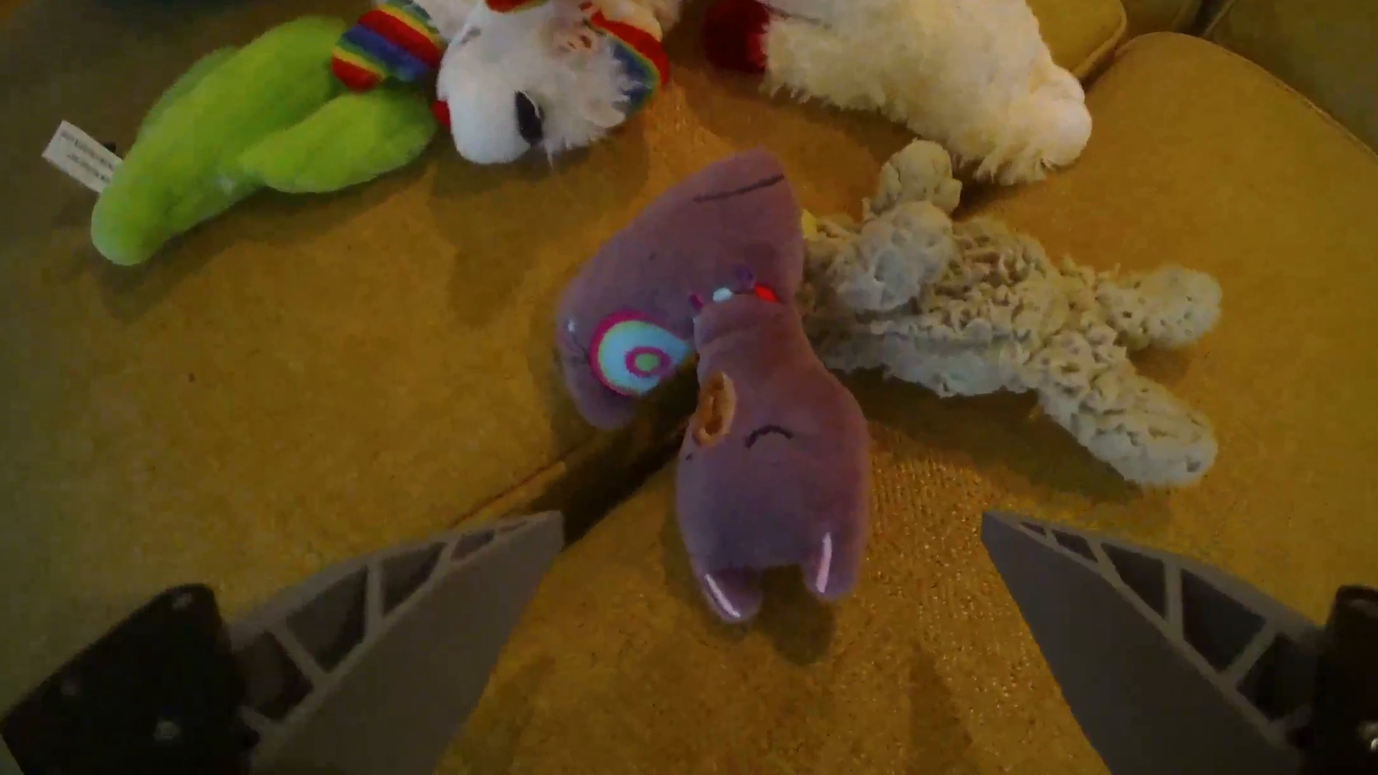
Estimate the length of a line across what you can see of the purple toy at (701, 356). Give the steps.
Actual span ≈ 8.7 cm
Opposite edges: (653, 202), (767, 567)
Apparent span = √((767 - 653)² + (567 - 202)²) = 382 px
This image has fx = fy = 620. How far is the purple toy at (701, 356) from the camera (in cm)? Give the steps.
Distance from the camera = focal length × actual span / apparent span = 620 × 8.7 / 382 = 14.1 cm
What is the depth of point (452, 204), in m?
0.192
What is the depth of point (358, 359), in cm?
16.8
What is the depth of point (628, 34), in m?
0.176
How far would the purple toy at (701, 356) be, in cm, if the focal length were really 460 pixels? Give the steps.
Distance from the camera = focal length × actual span / apparent span = 460 × 8.7 / 382 = 10.5 cm
